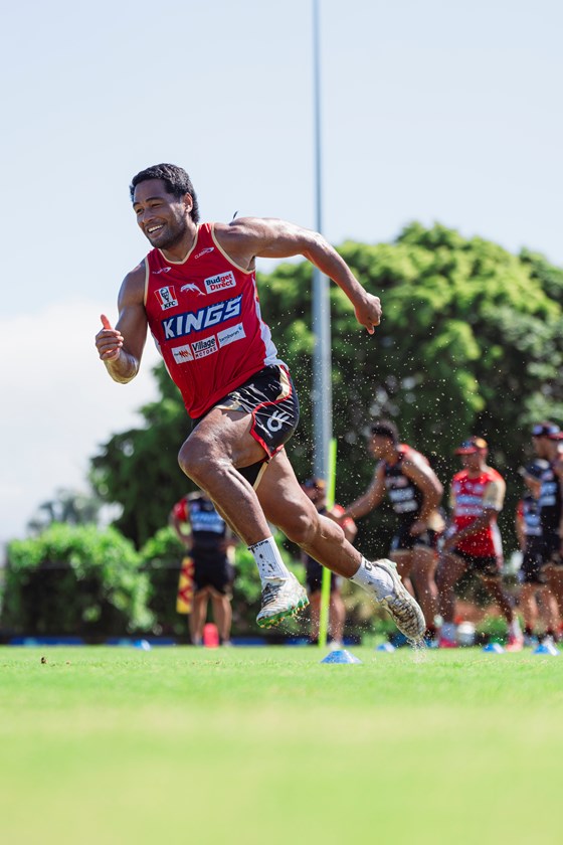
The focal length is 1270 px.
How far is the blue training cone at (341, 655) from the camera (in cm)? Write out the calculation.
Edge pixels: (321, 661), (361, 661)
Physical size ≈ 21.6 cm
Size in the image = 361 - 321 = 40 px
Distance = focal length · physical size / size in the image = 1270 · 21.6 / 40 = 685.8 cm
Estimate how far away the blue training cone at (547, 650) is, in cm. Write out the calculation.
Edge pixels: (533, 650), (559, 652)
Physical size ≈ 17.6 cm
Size in the image = √((559 - 533)² + (652 - 650)²) = 26 px
Distance = focal length · physical size / size in the image = 1270 · 17.6 / 26 = 859.7 cm
